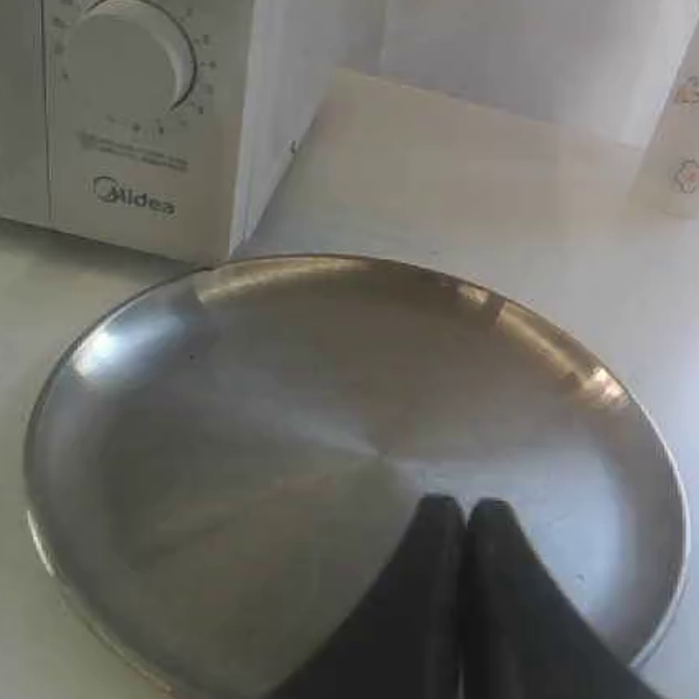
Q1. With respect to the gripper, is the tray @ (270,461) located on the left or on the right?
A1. left

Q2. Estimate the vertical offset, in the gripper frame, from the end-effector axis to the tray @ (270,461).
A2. 92 mm down

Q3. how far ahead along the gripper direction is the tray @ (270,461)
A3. roughly 200 mm

